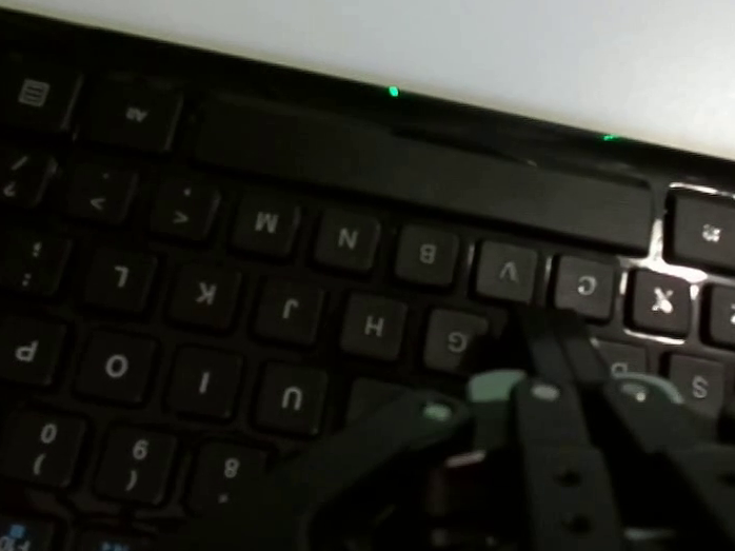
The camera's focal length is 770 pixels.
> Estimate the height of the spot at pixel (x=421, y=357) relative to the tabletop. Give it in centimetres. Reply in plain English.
Its height is 1.6 cm.
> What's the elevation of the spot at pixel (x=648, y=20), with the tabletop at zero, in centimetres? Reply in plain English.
It's 0.0 cm up.
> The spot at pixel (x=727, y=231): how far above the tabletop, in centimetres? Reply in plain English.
Its height is 1.5 cm.
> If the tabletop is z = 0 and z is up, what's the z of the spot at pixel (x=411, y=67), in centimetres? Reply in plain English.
It's 0.0 cm up.
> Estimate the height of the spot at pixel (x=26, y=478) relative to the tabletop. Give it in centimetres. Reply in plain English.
Its height is 1.7 cm.
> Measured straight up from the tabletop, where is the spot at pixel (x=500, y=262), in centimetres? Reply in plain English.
Its height is 1.6 cm.
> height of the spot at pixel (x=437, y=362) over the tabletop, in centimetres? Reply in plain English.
It's 1.7 cm up.
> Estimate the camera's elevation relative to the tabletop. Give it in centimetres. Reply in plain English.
The camera is at 18.6 cm.
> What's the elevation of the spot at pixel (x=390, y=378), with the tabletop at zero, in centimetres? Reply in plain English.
It's 1.5 cm up.
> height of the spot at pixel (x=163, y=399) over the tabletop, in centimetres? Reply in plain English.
It's 1.6 cm up.
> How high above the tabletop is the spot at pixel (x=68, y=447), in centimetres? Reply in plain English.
It's 1.7 cm up.
